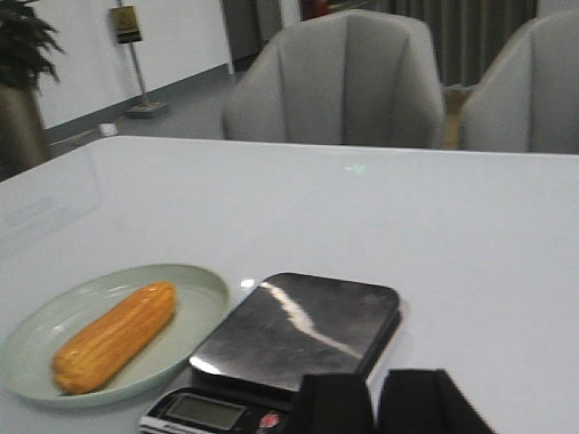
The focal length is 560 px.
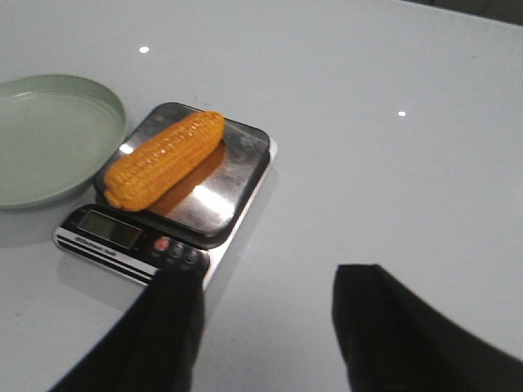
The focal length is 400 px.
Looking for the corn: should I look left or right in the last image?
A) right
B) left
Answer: B
